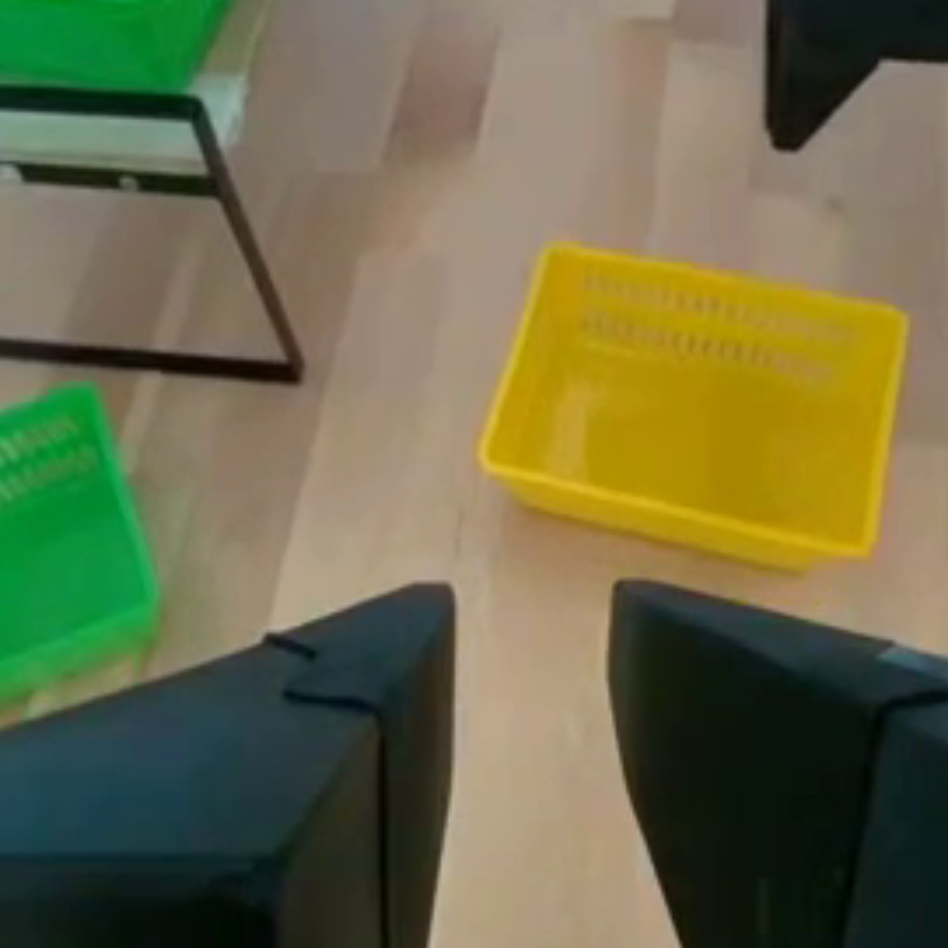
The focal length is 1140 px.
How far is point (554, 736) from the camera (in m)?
0.46
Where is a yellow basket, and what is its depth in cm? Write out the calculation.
Location: (687, 428)
Opposite edges: (669, 541), (722, 274)
Apparent span = √((722 - 669)² + (541 - 274)²) = 272 px
Actual span ≈ 11.8 cm
Distance = focal length × actual span / apparent span = 1140 × 11.8 / 272 = 49.5 cm
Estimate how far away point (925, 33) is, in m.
0.32
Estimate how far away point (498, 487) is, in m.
0.51
